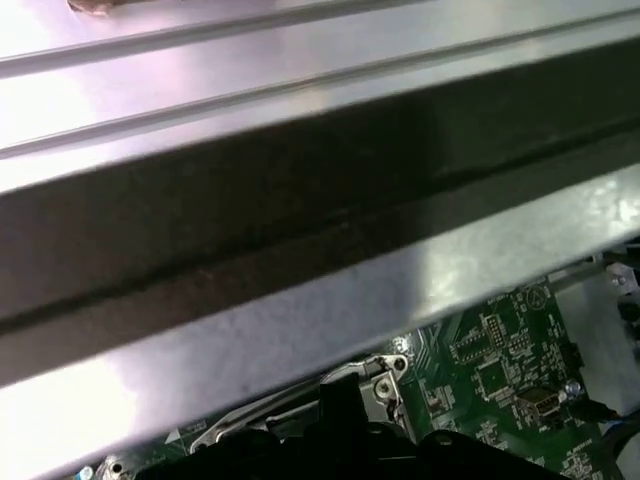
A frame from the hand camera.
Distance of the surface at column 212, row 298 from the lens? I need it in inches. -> 1.1
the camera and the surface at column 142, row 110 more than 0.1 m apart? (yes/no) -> Yes.
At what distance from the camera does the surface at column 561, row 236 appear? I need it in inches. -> 1.4
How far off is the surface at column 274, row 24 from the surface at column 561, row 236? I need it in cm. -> 21.6
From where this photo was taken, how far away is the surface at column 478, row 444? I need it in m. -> 0.099
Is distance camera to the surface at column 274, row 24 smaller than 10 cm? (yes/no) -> No.
